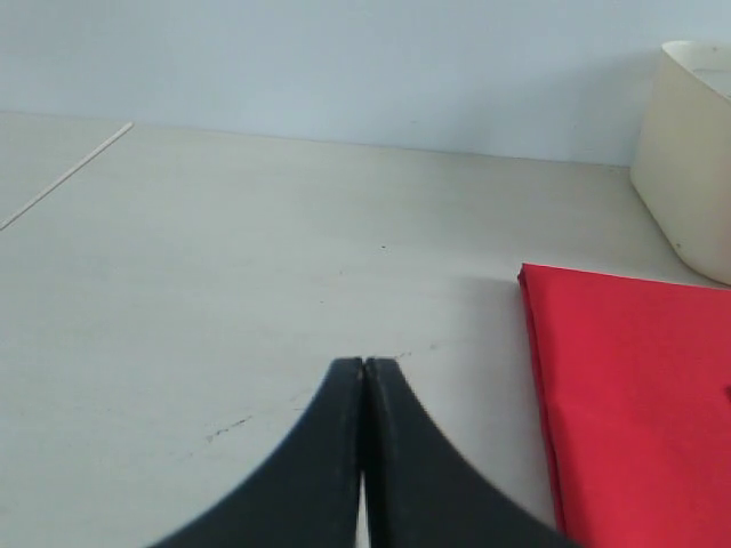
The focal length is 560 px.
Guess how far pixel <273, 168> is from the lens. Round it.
64 centimeters
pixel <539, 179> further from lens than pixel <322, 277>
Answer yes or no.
yes
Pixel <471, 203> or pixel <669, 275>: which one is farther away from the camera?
pixel <471, 203>
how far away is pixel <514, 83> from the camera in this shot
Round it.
64 centimeters
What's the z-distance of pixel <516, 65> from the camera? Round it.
63 centimeters
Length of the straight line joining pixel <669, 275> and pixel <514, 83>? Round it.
28 centimeters
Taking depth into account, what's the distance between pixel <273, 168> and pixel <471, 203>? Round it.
23 centimeters
